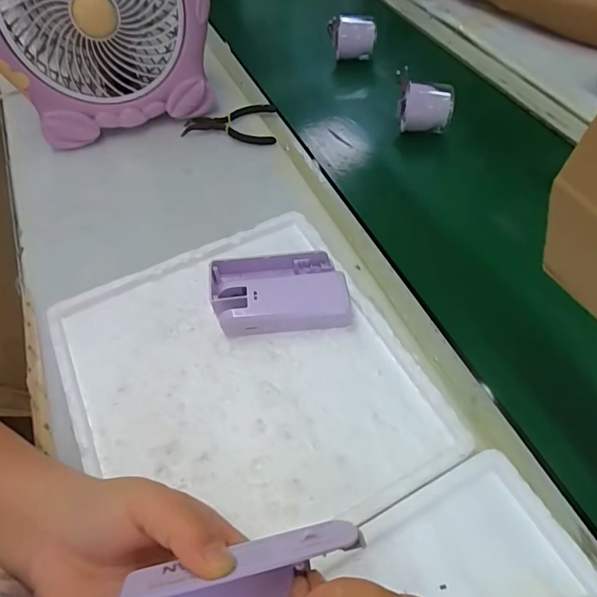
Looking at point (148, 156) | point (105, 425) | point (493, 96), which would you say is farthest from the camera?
point (493, 96)

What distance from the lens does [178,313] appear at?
0.395m

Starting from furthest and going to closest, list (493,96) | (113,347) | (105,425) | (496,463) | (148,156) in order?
1. (493,96)
2. (148,156)
3. (113,347)
4. (105,425)
5. (496,463)

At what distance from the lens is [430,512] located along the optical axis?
296 mm

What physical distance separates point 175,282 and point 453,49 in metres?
0.595

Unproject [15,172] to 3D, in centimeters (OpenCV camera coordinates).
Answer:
(-33.4, -14.9, 52.8)

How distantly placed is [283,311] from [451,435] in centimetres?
15.7

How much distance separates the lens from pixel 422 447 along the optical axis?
1.052ft

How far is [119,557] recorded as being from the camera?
0.698ft

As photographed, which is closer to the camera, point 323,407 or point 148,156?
point 323,407

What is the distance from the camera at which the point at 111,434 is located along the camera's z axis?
1.100 feet

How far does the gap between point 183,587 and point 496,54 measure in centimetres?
77.0

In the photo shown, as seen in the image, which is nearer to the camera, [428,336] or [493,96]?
[428,336]

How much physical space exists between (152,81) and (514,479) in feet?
1.825

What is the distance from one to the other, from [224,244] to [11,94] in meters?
0.437

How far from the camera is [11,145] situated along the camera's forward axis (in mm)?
558

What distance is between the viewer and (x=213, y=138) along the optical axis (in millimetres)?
556

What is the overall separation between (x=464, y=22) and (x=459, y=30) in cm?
2.2

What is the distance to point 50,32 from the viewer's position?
536mm

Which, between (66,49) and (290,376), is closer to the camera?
(290,376)

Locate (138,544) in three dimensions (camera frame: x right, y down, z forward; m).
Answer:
(-0.076, 0.117, 0.213)

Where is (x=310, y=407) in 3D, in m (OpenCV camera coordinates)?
(0.009, 0.084, 0.345)

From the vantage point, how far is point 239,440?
33.1 centimetres
